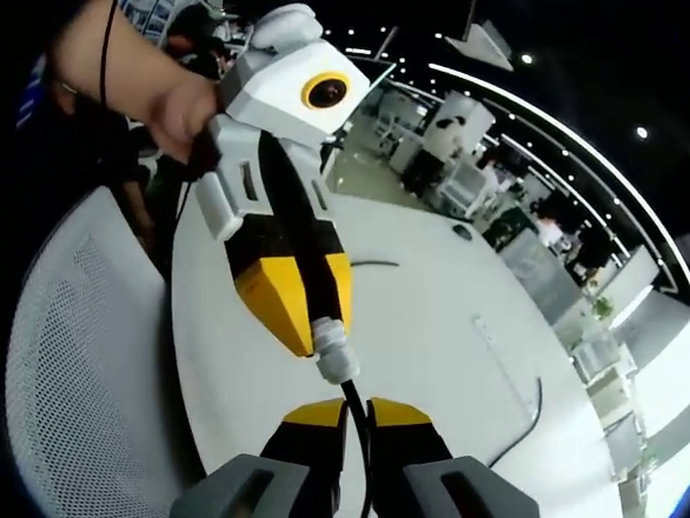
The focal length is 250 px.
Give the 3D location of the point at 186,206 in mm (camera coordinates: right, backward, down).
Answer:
(-294, -390, -103)

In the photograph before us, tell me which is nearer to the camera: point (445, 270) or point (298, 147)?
point (298, 147)

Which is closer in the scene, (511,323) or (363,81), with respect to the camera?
(363,81)

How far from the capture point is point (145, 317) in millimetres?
215

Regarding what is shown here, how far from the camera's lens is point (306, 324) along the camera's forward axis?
0.107 meters

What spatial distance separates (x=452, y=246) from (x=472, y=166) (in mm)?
2131

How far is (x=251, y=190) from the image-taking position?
0.105m

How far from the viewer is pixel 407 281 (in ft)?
1.679

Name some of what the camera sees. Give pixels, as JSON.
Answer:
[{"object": "cable", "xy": [360, 424]}]

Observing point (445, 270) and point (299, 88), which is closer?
point (299, 88)

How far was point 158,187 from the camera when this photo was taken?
2.316 feet

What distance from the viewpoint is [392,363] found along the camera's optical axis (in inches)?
13.41

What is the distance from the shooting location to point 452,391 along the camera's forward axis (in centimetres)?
34.2

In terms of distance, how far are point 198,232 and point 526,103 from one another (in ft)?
14.182

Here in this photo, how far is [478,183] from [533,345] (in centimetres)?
227.3

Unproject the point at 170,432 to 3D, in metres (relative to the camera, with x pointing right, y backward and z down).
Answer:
(-0.180, -0.158, 0.170)

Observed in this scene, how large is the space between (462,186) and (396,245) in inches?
93.39

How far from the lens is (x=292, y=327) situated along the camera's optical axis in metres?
0.103
